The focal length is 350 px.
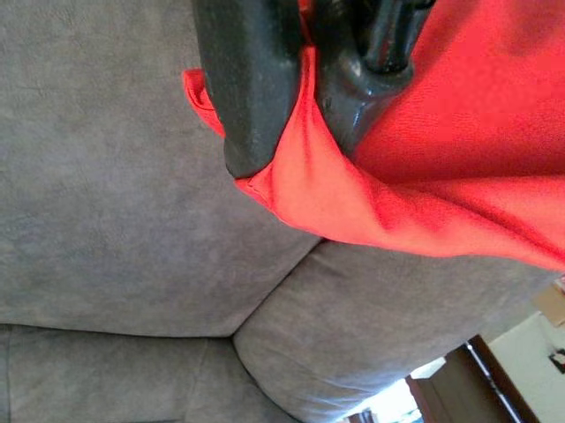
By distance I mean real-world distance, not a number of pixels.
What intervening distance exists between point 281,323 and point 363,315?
0.482ft

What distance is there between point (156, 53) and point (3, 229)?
25.1 centimetres

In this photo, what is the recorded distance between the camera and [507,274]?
0.40m

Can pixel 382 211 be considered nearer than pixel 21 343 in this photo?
Yes

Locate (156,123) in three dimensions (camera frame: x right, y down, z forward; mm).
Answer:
(-120, -81, 326)

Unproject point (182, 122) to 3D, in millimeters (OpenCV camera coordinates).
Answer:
(-98, -84, 331)

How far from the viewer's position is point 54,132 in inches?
12.12

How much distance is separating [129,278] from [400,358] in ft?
1.29

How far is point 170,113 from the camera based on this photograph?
324 mm

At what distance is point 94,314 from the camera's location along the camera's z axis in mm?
492

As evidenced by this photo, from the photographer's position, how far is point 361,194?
0.06m

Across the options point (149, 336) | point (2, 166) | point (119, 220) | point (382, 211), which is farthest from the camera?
point (149, 336)

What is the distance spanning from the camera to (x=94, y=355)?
51.3 centimetres

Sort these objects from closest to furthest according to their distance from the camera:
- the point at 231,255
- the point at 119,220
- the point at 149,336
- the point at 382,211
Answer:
1. the point at 382,211
2. the point at 119,220
3. the point at 231,255
4. the point at 149,336

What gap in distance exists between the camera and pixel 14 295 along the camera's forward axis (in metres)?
0.44

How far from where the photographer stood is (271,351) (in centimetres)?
57.8

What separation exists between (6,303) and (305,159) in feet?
1.80

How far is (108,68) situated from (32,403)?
0.46 m

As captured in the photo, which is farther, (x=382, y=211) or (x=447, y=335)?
(x=447, y=335)

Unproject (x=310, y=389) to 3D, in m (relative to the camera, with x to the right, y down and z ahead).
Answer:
(0.043, 0.301, 0.580)

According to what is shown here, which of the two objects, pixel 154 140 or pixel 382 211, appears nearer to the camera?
pixel 382 211

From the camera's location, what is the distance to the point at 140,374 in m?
0.53

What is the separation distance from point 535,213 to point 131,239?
0.40 metres
